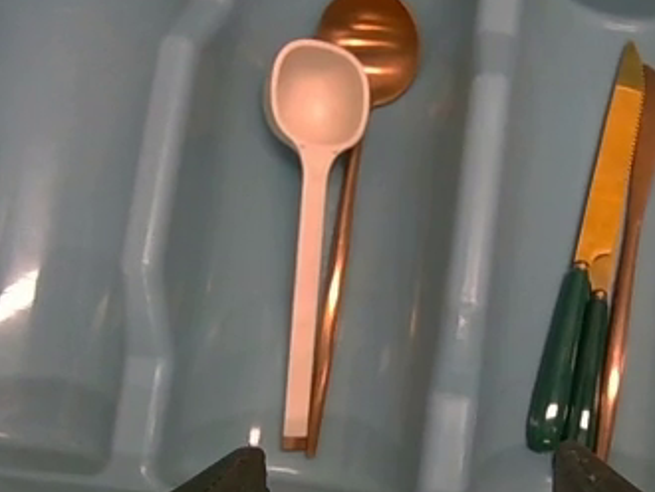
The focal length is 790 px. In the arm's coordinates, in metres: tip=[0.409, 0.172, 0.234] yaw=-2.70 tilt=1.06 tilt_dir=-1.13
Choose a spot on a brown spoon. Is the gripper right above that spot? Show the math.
Brown spoon: pixel (368, 22)
Spot straight below the gripper: (422, 485)
Gap right in the picture ≈ -0.023 m
Gap up in the picture ≈ 0.199 m
Picture right, in the arm's axes = (cos(yaw), sin(yaw)) = (cos(-2.70), sin(-2.70)) = (-0.904, -0.427)
Picture up, in the arm's axes = (-sin(yaw), cos(yaw)) = (0.427, -0.904)
Move = gap right × picture right + gap up × picture up = -0.023 × (-0.904, -0.427) + 0.199 × (0.427, -0.904) = (0.106, -0.170) m
Target = tip + move = (0.409, 0.172) + (0.106, -0.170) = (0.515, 0.002) m
Length of the move = √(0.106² + (-0.170)²) = 0.200 m
Lined up (within 0.02 m)? 0.200 ≥ 0.02, so no
